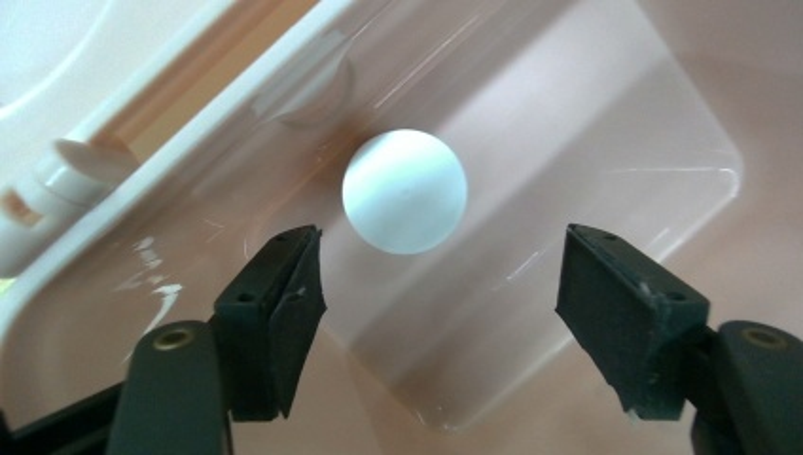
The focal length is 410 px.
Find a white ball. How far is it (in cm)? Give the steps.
Position in the image: (404, 190)
Opposite edges: (341, 191), (466, 191)
Size in the image = 466 − 341 = 125 px
Actual size ≈ 4.0 cm
Depth = focal length × actual size / size in the image = 410 × 4.0 / 125 = 13.1 cm
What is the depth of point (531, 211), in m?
0.20
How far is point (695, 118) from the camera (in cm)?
19.5
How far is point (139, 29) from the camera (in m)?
0.07
